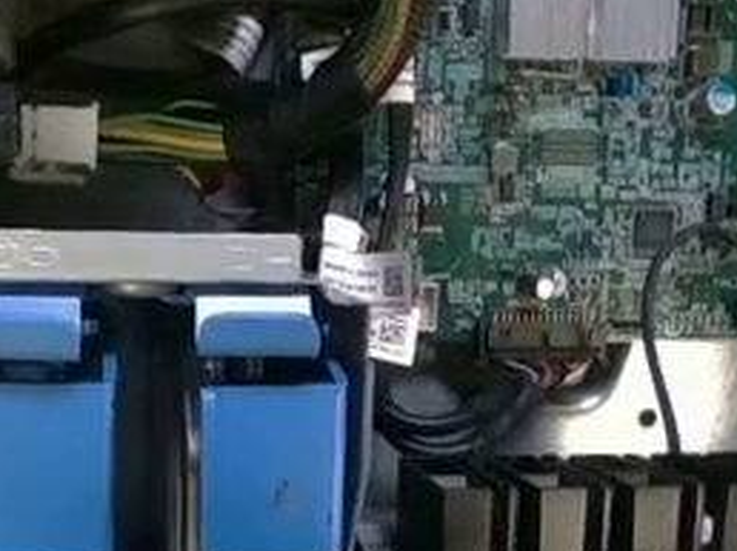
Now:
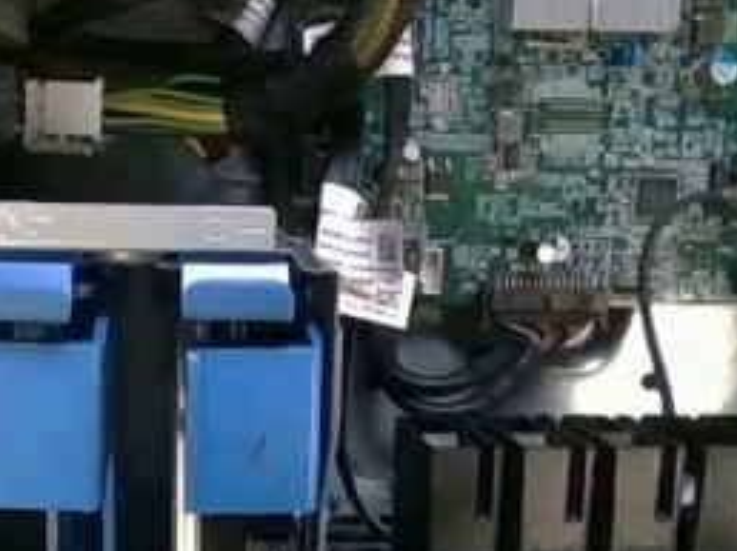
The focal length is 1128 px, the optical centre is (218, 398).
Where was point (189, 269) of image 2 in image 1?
[204, 302]
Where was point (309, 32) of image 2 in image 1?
[307, 58]
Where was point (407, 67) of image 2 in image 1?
[409, 94]
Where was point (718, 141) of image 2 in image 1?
[714, 172]
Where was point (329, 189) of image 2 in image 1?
[332, 221]
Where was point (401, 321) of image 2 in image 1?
[406, 358]
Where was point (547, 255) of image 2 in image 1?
[545, 289]
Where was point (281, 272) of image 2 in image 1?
[303, 305]
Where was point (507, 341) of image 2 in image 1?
[503, 379]
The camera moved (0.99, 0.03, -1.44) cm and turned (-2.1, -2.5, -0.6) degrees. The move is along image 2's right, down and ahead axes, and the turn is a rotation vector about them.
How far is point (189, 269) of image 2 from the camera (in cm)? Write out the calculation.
Match in image 1: (204, 302)
Lens distortion: small
Without the rotation = (204, 302) rotated by (2.1, 2.5, 0.6) degrees = (255, 260)
Shift in x = 255 - 189 = 66 px
Pixels from centre = 255 - 218 = 37 px
Depth = (focal length * move right - pixels from centre * move ahead) / shift = (1128 * 0.99 - 37 * (-1.44)) / 66 = (1116.72 - (-53.28)) / 66 = 1170 / 66 = 17.7 cm
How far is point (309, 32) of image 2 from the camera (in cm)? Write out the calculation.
Match in image 1: (307, 58)
Lens distortion: small
Without the rotation = (307, 58) rotated by (2.1, 2.5, 0.6) degrees = (362, 12)
Shift in x = 362 - 309 = 53 px
Pixels from centre = 362 - 218 = 144 px
Depth = (focal length * move right - pixels from centre * move ahead) / shift = (1128 * 0.99 - 144 * (-1.44)) / 53 = (1116.72 - (-207.36)) / 53 = 1324.08 / 53 = 25.0 cm
